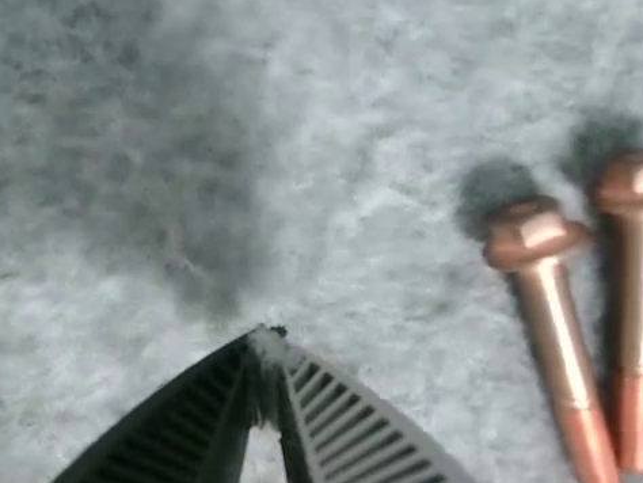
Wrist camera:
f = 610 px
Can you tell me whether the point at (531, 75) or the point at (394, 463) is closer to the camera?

The point at (394, 463)

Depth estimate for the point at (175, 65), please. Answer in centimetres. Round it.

13 cm

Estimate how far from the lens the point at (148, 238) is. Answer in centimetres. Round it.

13 cm

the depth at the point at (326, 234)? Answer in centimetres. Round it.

13 cm

